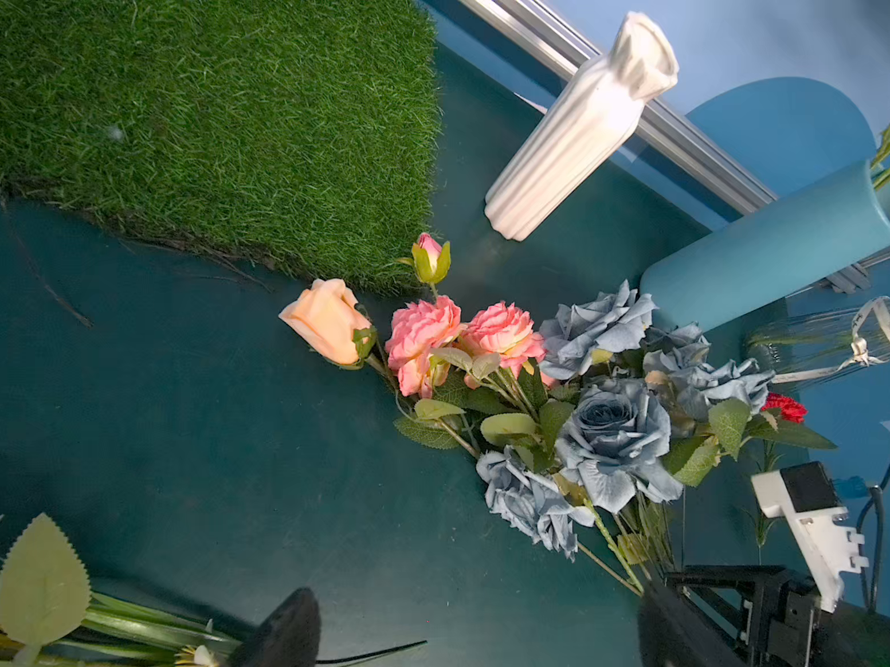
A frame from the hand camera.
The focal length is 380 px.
Query: Turned a quarter turn clockwise, would the peach rosebud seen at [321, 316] sit above the blue vase in the picture?
Result: yes
Query: To crop this photo so the peach rosebud is cut out but the blue vase stays in, which side should be trimmed: right or left?
Result: left
